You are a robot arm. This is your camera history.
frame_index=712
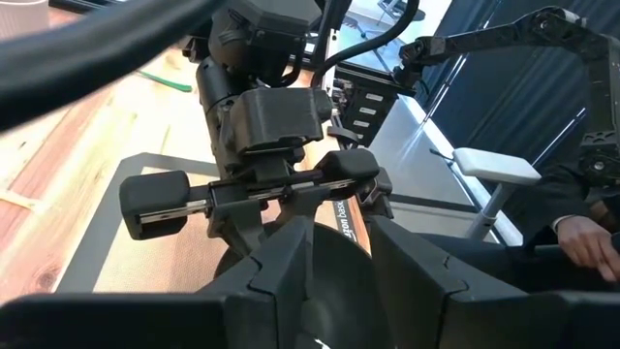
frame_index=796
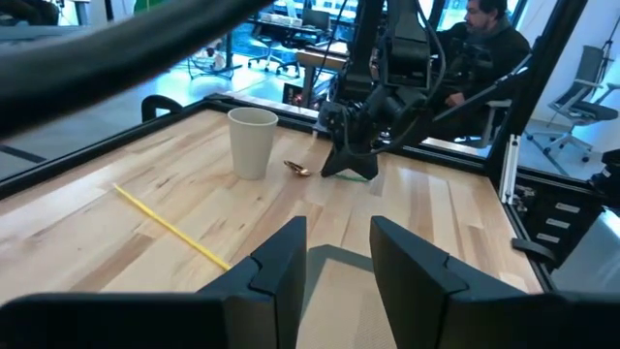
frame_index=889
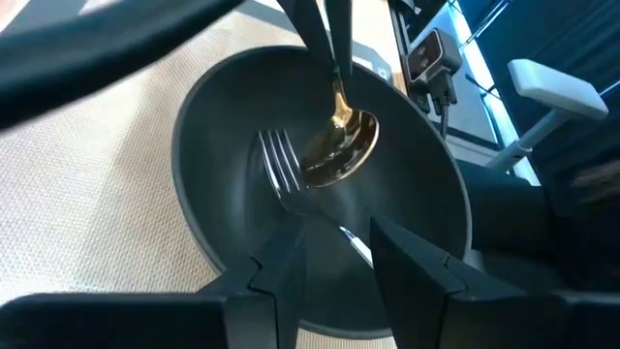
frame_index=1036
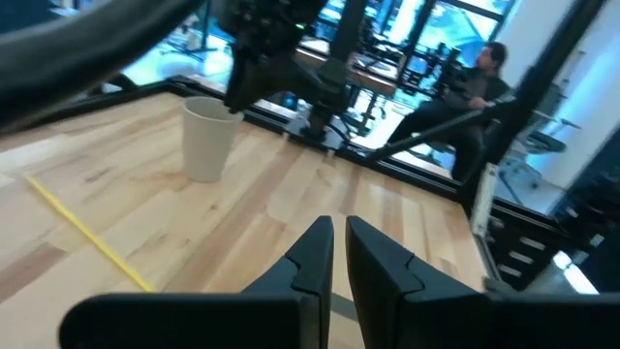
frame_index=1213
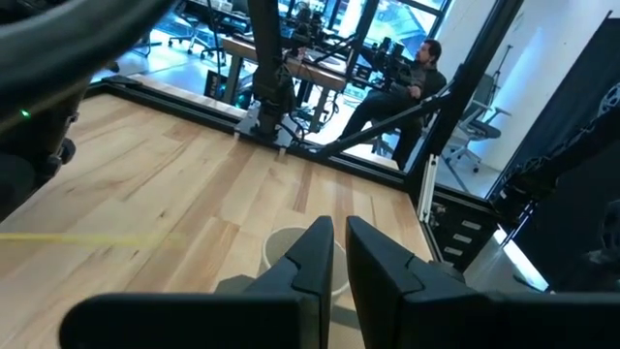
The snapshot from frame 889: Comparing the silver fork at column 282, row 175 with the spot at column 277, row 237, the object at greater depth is the silver fork at column 282, row 175.
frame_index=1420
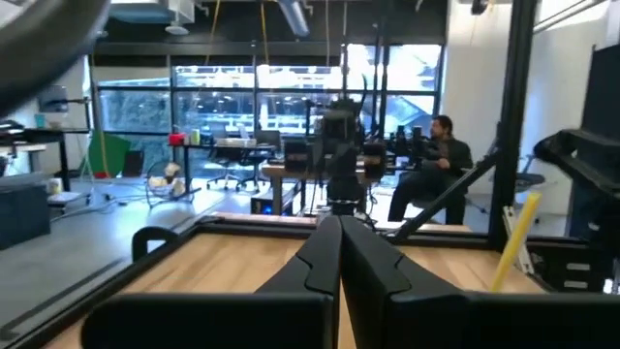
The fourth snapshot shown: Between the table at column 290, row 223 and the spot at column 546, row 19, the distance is 440.2 cm.
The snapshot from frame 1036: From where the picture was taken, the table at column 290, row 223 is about 46.7 cm away.
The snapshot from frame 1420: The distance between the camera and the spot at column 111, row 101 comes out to 462.2 cm.
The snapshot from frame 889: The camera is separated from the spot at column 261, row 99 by 21.2 cm.
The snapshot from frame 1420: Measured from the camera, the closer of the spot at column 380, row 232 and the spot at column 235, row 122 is the spot at column 380, row 232.
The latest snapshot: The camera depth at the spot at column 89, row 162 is 442.9 cm.
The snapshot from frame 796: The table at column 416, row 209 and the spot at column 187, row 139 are 49.2 cm apart.
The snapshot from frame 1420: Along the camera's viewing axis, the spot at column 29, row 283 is 227.9 cm out.
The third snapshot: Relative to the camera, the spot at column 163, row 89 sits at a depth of 23.1 cm.
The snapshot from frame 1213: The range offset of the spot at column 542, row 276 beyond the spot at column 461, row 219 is 166.0 cm.
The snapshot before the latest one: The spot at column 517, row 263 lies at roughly 264.3 cm from the camera.
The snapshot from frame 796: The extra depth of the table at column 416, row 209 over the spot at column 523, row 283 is 13.4 cm.
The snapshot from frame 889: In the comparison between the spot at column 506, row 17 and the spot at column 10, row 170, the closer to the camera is the spot at column 10, row 170.
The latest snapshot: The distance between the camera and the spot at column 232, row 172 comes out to 477.7 cm.
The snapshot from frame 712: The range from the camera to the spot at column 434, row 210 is 216.8 cm.
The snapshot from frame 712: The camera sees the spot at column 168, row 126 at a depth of 46.4 cm.
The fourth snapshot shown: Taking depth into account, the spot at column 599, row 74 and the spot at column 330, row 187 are 419.5 cm apart.
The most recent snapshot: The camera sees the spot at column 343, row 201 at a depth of 77.4 cm.
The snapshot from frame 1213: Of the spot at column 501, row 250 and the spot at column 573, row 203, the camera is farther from the spot at column 501, row 250.
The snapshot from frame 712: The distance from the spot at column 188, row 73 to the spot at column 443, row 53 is 58.4 cm.
